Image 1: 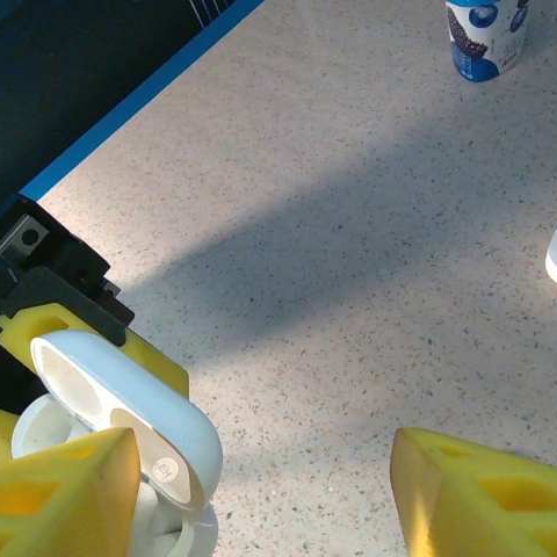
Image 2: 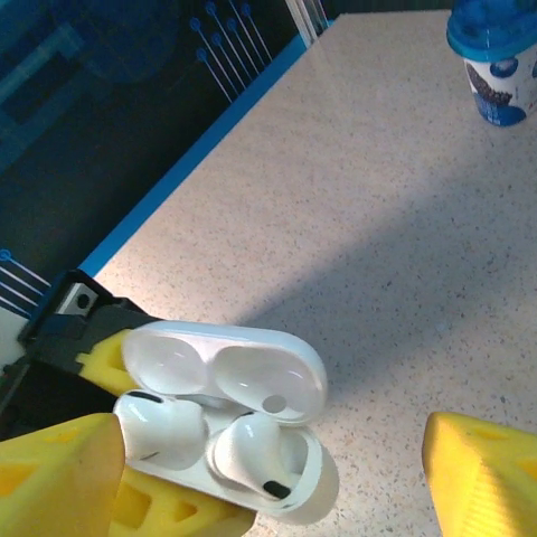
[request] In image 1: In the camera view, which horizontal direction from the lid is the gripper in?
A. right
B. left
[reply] A. right
